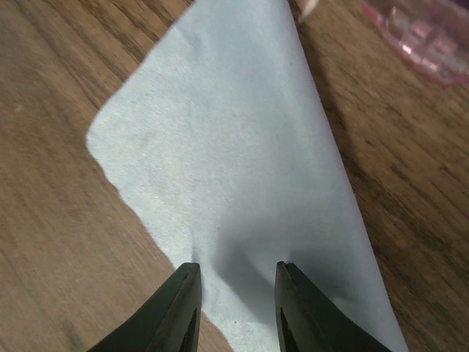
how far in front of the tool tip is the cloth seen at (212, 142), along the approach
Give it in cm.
2.9
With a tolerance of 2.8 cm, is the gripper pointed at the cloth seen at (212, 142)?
No.
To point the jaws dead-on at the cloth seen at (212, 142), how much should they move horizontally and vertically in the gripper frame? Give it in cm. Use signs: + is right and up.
(-0.9, 3.8)
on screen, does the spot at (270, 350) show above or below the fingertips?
Below.
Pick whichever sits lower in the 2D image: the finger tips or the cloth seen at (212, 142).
The finger tips.
